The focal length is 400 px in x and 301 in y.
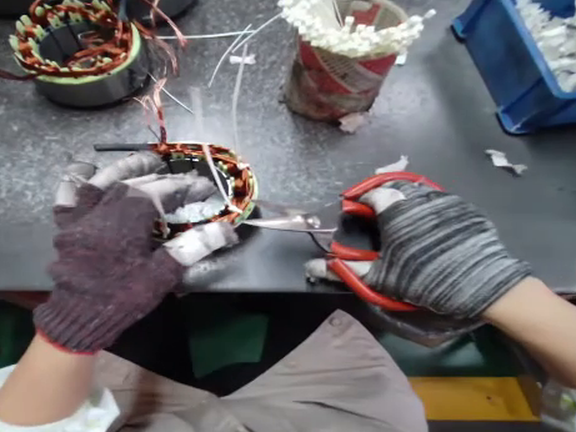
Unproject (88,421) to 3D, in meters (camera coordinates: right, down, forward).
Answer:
(-0.137, 0.188, 0.235)

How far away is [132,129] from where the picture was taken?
38.8 cm

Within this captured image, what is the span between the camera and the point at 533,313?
27.9 centimetres

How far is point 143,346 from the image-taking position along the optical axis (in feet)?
2.324

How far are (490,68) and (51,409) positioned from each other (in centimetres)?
54.7

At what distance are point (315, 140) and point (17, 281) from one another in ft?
1.066

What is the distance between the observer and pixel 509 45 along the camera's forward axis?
0.425 meters

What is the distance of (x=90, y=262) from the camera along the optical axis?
0.688 feet

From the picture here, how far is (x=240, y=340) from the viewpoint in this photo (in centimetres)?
69.2

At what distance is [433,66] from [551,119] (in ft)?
0.459

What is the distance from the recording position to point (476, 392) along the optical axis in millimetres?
1013

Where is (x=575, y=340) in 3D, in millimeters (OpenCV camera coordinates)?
(180, 107, 278)

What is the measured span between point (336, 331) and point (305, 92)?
1.246 feet

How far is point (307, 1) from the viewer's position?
0.308 m

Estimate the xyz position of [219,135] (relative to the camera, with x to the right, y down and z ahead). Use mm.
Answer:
(-68, -100, 389)

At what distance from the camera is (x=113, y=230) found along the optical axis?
0.706ft
